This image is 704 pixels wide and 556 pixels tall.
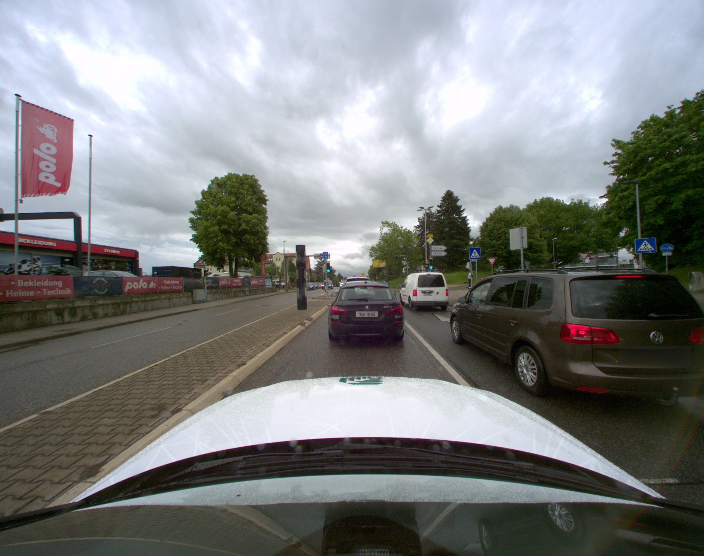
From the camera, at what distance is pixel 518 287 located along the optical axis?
395 centimetres

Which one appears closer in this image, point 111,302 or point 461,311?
point 461,311

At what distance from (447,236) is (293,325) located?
179ft

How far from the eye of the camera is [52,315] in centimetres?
1103

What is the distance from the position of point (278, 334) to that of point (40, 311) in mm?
11030

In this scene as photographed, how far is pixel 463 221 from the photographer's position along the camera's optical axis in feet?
193

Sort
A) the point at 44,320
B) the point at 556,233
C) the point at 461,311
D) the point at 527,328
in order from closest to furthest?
1. the point at 527,328
2. the point at 461,311
3. the point at 44,320
4. the point at 556,233

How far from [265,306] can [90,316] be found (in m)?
7.83

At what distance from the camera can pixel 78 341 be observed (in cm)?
821

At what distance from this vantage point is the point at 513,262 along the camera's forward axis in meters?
50.0

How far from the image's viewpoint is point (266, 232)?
38.5 metres

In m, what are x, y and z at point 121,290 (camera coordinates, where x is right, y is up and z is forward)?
(-12.38, -0.68, 14.54)

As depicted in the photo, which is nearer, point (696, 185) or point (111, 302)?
point (111, 302)

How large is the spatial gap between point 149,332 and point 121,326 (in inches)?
154

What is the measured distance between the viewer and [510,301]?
155 inches

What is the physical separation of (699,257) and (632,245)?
12865 millimetres

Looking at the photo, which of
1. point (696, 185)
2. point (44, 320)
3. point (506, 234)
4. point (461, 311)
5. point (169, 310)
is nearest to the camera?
point (461, 311)

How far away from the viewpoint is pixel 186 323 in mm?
10597

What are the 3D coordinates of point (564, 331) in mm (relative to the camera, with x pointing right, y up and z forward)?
(2371, -586, 2893)

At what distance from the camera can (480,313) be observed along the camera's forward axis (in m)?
4.73

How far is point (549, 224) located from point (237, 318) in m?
73.2

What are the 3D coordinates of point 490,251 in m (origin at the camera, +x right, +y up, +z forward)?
(26.71, 4.96, 50.30)

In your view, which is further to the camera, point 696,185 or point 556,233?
point 556,233
